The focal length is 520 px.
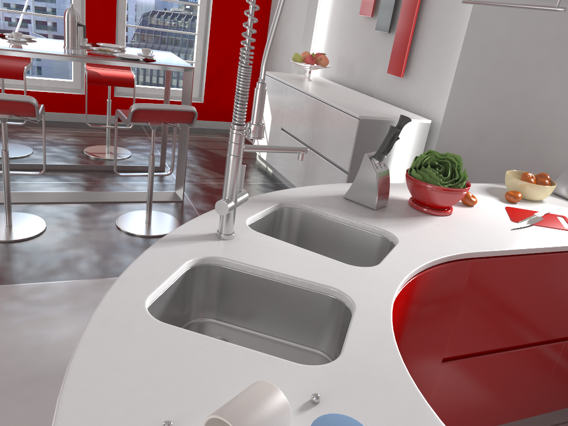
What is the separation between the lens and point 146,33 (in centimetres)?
566

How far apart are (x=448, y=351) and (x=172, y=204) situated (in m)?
2.61

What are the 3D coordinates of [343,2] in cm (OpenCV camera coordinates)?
(56, -199, 493)

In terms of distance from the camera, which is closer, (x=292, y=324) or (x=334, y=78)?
(x=292, y=324)

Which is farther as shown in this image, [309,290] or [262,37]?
[262,37]

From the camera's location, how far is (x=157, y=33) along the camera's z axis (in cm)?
570

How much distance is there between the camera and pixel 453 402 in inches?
72.9

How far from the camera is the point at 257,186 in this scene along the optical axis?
454 centimetres

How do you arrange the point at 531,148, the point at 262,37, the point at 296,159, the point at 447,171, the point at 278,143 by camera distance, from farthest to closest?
the point at 262,37 > the point at 278,143 > the point at 296,159 > the point at 531,148 > the point at 447,171

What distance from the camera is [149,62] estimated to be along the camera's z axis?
3485mm

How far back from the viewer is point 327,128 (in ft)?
12.7

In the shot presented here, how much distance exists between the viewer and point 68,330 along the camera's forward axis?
2.33 metres

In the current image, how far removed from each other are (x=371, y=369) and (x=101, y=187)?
341 cm

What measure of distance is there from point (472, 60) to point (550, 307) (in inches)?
72.7

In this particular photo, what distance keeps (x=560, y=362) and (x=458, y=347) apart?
0.59 m

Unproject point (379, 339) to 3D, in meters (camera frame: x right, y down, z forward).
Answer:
(0.20, 0.26, 1.06)

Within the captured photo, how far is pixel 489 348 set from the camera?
180 centimetres

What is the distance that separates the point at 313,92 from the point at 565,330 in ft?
8.89

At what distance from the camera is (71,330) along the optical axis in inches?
91.8

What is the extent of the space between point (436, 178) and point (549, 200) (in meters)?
0.75

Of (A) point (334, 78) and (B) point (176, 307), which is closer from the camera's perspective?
(B) point (176, 307)

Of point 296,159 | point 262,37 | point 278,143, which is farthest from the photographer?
point 262,37

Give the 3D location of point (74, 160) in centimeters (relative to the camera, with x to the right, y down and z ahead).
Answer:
(-180, -45, 446)
